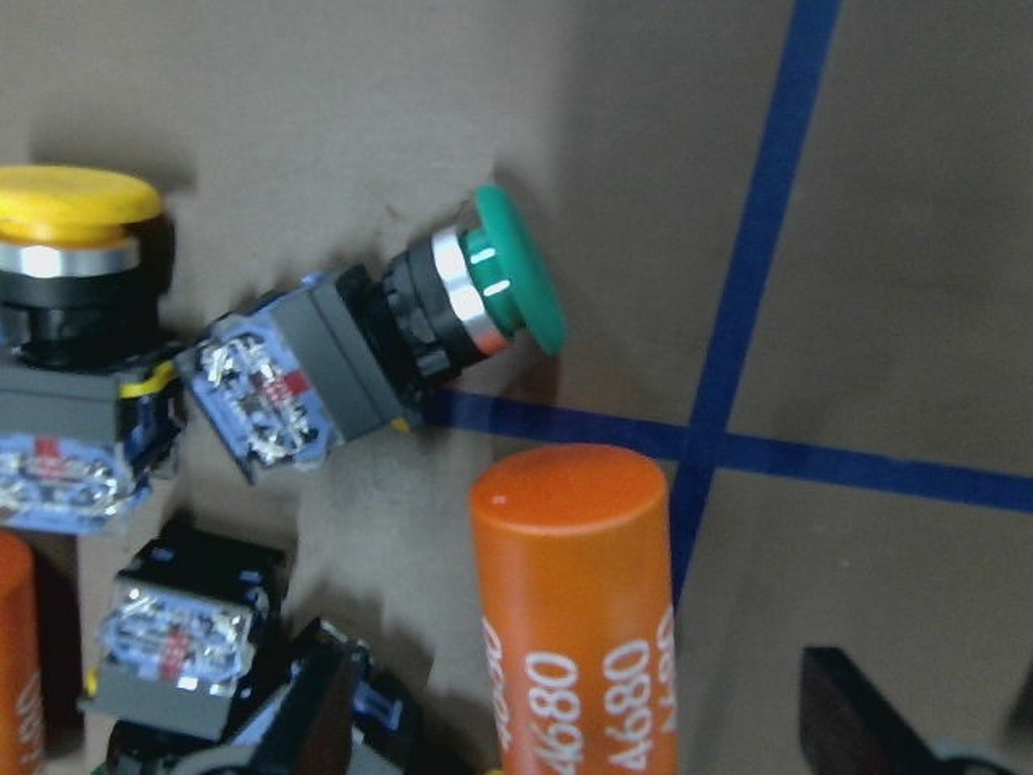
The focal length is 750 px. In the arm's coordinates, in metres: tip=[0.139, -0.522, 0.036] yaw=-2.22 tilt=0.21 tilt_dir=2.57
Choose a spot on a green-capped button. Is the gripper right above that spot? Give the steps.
Green-capped button: pixel (486, 299)
Spot straight below the gripper: (578, 658)
Gap right in the image ≈ -0.018 m
Gap up in the image ≈ 0.077 m
Image right, in the arm's axes = (cos(yaw), sin(yaw)) = (cos(-2.22), sin(-2.22)) = (-0.605, -0.797)
Image up, in the arm's axes = (-sin(yaw), cos(yaw)) = (0.797, -0.605)
Move = gap right × image right + gap up × image up = -0.018 × (-0.605, -0.797) + 0.077 × (0.797, -0.605) = (0.072, -0.032) m
New position = tip + move = (0.139, -0.522) + (0.072, -0.032) = (0.211, -0.554) m
Length of the move = √(0.072² + (-0.032)²) = 0.079 m
Lined up (within 0.02 m)? 0.079 ≥ 0.02, so no
